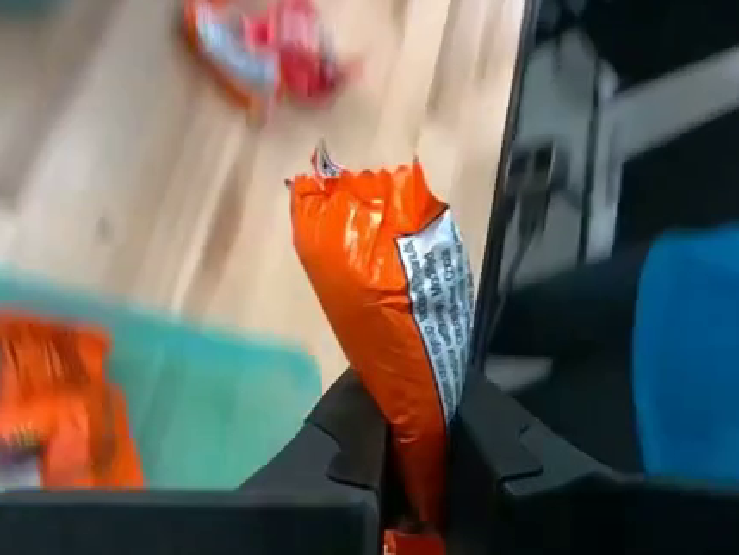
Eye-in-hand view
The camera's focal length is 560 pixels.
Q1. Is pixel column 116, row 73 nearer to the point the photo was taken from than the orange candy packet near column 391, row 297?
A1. no

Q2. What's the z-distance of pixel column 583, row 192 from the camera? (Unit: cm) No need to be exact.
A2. 233

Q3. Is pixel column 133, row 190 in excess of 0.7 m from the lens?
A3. no

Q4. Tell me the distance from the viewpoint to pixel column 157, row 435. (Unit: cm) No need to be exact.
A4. 28

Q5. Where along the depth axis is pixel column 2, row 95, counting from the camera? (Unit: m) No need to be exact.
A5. 0.25

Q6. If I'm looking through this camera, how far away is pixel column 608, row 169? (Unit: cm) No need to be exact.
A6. 244

